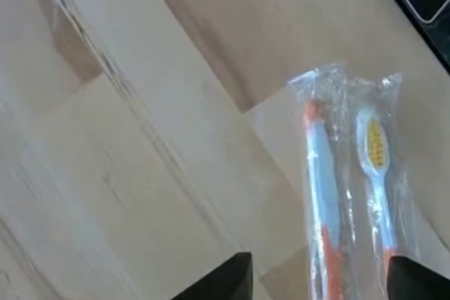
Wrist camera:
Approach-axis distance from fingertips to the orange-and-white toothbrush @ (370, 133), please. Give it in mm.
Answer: 88 millimeters
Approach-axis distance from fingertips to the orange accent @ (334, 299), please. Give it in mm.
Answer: 70 millimeters
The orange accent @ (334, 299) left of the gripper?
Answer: no
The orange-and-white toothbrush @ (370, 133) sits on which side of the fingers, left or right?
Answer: right
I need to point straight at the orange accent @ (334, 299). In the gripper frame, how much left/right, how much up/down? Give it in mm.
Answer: 13 millimeters right, 51 millimeters down
